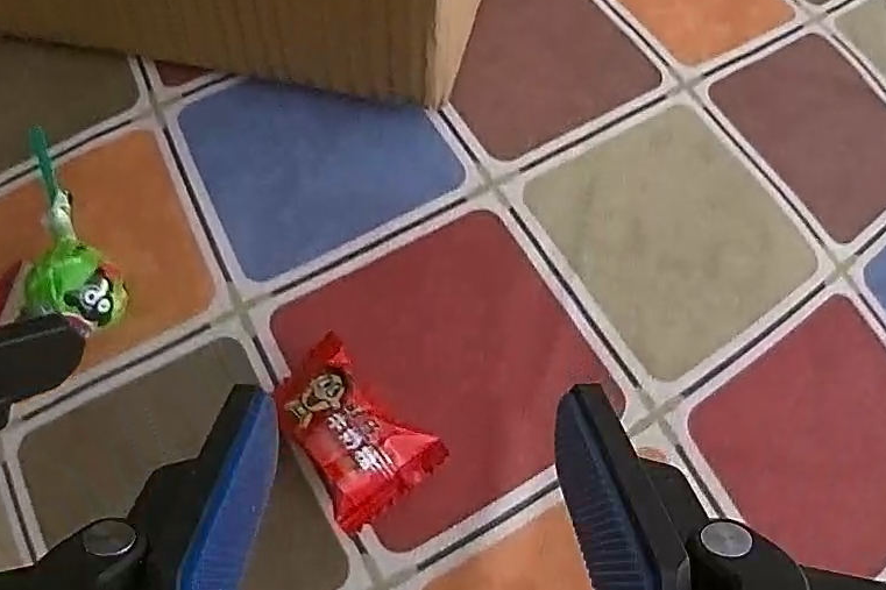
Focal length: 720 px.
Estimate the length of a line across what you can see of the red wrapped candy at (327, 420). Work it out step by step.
Actual size ≈ 3.8 cm
Opposite edges: (285, 378), (405, 498)
Size in the image = √((405 - 285)² + (498 - 378)²) = 170 px
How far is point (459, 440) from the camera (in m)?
0.159
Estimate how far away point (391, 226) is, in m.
0.189
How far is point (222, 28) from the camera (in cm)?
19.2
